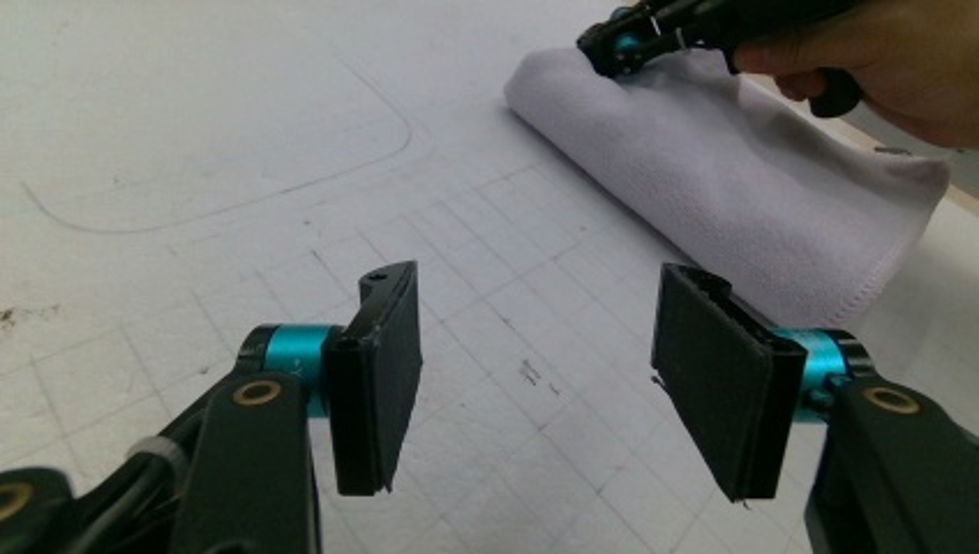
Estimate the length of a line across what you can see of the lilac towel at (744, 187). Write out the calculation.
Real size ≈ 18.8 cm
Opposite edges: (513, 77), (899, 261)
Apparent size = √((899 - 513)² + (261 - 77)²) = 428 px
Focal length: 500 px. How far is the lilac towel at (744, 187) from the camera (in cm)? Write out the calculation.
Depth = focal length × real size / apparent size = 500 × 18.8 / 428 = 22.0 cm
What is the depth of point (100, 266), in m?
0.146
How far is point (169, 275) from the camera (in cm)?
15.0
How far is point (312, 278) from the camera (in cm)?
16.4
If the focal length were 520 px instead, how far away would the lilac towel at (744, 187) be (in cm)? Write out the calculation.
Depth = focal length × real size / apparent size = 520 × 18.8 / 428 = 22.8 cm
